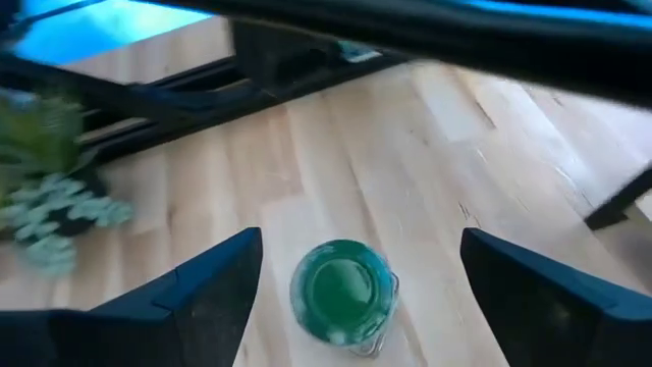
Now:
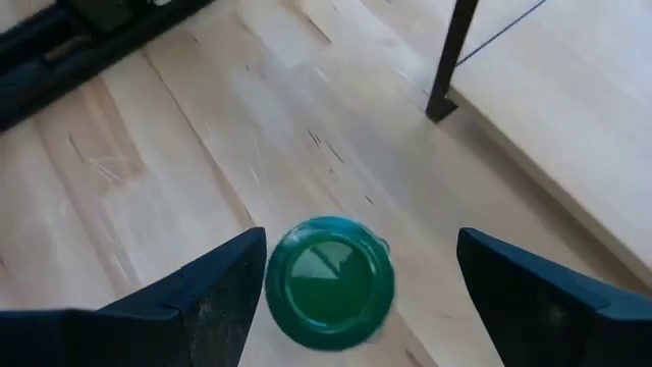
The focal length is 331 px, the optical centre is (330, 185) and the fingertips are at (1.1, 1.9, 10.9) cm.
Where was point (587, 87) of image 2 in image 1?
out of view
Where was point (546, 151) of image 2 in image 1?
out of view
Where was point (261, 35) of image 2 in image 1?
[430, 105]
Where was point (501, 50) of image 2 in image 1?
out of view
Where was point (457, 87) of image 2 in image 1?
[642, 207]
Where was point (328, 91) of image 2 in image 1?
[485, 171]
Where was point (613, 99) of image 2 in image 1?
out of view
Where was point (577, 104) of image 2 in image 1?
out of view
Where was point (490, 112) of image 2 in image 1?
out of view
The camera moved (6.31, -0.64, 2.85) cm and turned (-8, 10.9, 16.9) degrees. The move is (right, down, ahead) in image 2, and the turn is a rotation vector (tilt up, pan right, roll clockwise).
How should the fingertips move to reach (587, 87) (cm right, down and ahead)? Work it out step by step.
Match in image 1: out of view, so can't triangulate
Depth ≈ 18.4 cm
Right of the camera ≈ 14.5 cm
Down from the camera ≈ -5.5 cm
From the fingertips = (right, down, depth) - fingertips = (14.5, -5.5, 18.4) - (1.1, 1.9, 10.9) = (13.4, -7.4, 7.5) cm
Is that point where the fingertips would close? no
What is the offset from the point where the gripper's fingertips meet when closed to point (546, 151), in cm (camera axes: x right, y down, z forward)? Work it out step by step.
Match in image 1: out of view, so can't triangulate
Depth ≈ 17.8 cm
Right of the camera = (x - centre x) × depth / focal length = (546 - 330) × 17.8 / 331 = 11.6 cm
Down from the camera = (y - centre y) × depth / focal length = (151 - 185) × 17.8 / 331 = -1.8 cm
From the fingertips = (right, down, depth) - fingertips = (11.6, -1.8, 17.8) - (1.1, 1.9, 10.9) = (10.5, -3.7, 6.9) cm
Is that point where the fingertips would close? no
